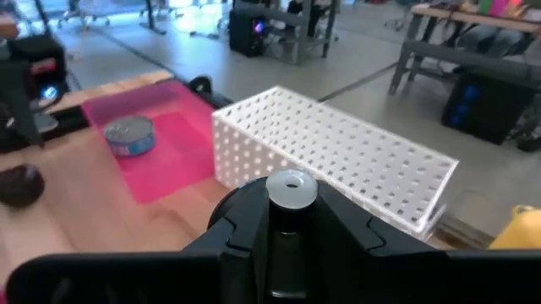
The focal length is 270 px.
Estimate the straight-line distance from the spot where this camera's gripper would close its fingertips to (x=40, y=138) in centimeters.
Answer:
26.6

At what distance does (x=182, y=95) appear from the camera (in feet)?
1.913

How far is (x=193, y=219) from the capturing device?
38.2cm

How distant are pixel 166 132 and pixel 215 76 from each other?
2.624 metres

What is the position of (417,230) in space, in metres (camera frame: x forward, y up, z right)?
(0.236, -0.070, 0.128)

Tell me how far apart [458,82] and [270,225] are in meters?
2.716

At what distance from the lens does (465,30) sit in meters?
3.011

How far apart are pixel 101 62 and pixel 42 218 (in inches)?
135.30

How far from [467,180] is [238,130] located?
2063 millimetres

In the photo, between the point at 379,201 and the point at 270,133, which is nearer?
the point at 379,201

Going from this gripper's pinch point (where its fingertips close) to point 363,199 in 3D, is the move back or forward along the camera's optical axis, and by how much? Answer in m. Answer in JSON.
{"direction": "forward", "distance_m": 0.153}

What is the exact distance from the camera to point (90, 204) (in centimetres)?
39.0

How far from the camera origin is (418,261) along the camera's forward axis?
0.043 m

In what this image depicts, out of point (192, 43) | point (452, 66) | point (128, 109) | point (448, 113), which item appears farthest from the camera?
point (192, 43)

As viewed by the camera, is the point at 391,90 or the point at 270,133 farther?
the point at 391,90

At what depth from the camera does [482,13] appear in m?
2.230

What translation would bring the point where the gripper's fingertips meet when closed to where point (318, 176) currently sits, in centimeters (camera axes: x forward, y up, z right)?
(18.0, -1.0, 4.1)

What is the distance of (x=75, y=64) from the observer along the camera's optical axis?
305.7 cm

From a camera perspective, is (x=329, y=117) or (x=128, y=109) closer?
(x=329, y=117)

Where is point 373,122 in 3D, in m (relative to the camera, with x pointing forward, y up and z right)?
(2.428, 0.247, 0.919)

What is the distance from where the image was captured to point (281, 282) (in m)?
0.088

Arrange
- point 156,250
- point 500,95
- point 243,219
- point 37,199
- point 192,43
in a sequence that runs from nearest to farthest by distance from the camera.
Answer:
point 243,219
point 156,250
point 37,199
point 500,95
point 192,43

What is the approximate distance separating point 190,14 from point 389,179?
5.406 metres

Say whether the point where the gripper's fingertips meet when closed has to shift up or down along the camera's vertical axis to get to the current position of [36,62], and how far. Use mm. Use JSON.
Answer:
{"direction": "up", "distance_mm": 104}

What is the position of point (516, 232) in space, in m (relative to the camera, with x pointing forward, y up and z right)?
(0.235, -0.071, 0.212)

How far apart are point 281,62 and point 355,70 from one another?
0.925 meters

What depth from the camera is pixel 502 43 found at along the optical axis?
9.124 ft
